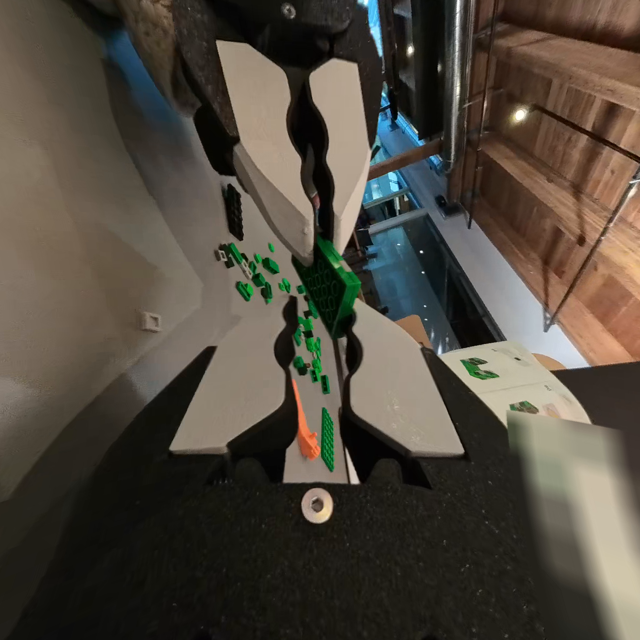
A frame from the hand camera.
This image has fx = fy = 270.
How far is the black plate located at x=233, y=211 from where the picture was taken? Approximately 231 mm
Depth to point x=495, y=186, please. Approximately 4714 mm
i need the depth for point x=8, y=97 Approximately 92 mm
